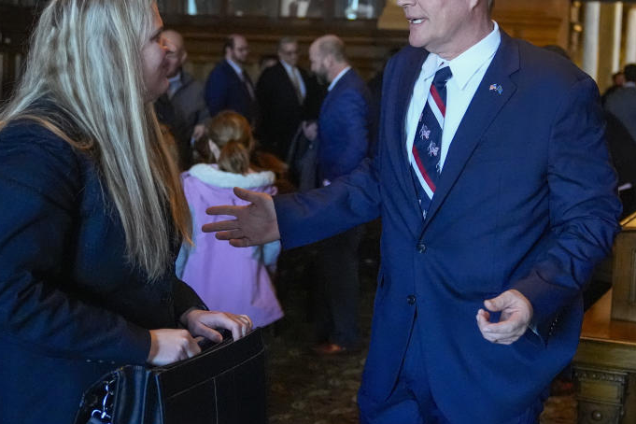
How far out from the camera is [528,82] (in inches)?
96.3

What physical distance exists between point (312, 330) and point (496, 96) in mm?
4309

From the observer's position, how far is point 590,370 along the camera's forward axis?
3.16m

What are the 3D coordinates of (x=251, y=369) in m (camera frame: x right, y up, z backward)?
(-0.13, -0.31, -1.95)

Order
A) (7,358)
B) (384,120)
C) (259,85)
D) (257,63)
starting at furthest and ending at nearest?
1. (257,63)
2. (259,85)
3. (384,120)
4. (7,358)

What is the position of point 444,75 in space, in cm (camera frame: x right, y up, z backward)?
(33, 35, -256)

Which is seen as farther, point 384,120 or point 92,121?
point 384,120

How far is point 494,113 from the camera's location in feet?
7.94

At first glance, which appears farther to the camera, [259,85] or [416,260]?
[259,85]

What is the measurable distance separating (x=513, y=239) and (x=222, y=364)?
877 millimetres

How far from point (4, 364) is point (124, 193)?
1.30 feet

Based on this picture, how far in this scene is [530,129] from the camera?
2.41m

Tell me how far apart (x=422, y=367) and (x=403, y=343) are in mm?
76

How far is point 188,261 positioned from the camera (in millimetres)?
5231

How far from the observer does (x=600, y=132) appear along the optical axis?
96.1 inches

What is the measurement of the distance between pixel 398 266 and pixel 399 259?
0.07 ft

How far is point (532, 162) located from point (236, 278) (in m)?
2.99

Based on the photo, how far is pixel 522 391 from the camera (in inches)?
96.1

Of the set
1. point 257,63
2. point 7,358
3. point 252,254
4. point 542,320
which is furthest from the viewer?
point 257,63

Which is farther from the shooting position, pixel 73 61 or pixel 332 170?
pixel 332 170

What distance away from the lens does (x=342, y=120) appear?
5.97 m

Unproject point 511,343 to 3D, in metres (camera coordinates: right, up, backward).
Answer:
(0.44, -0.30, -2.27)

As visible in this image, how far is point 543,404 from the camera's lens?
2.58m
